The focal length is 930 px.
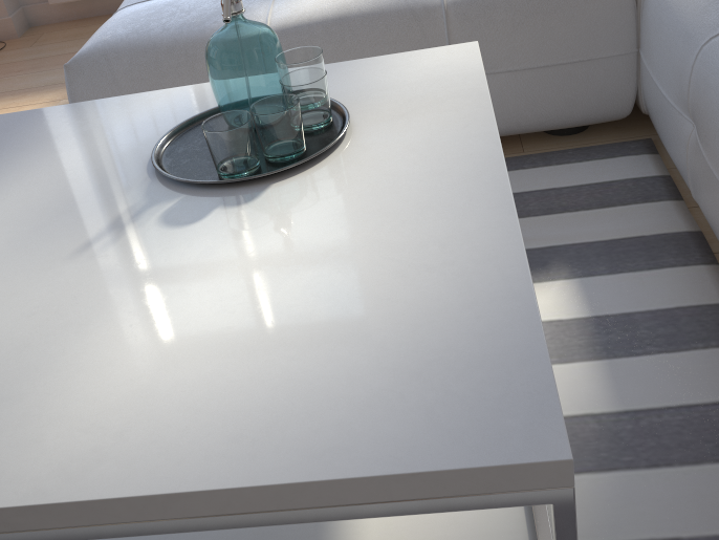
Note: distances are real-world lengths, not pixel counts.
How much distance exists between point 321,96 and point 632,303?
0.68 meters

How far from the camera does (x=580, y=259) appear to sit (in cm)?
185

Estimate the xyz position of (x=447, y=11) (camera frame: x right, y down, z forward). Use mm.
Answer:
(197, -583, 2097)

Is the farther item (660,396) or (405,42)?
(405,42)

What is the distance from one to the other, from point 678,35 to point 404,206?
2.80 ft

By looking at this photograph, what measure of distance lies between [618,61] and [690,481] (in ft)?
3.65

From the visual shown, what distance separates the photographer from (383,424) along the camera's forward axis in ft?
2.92

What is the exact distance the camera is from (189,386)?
988mm

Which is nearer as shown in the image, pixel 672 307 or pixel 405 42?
pixel 672 307

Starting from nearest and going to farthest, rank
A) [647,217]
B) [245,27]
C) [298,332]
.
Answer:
[298,332] → [245,27] → [647,217]

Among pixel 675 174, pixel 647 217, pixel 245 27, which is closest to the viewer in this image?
pixel 245 27

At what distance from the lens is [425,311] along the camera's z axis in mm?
1033

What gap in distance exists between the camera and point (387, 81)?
163 centimetres

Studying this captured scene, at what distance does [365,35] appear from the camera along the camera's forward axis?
212 cm

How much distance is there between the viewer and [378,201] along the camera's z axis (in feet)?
4.15

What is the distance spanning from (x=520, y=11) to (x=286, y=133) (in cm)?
91

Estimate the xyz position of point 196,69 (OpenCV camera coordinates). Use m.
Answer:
(-0.38, -0.47, 2.17)

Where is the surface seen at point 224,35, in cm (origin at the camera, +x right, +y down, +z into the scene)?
(-22, -38, 147)

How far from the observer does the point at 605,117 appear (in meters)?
2.22

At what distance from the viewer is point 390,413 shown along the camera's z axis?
0.90 metres

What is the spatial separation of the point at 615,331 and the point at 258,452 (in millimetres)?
932

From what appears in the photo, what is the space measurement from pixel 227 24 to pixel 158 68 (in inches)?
29.3

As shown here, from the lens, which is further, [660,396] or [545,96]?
[545,96]
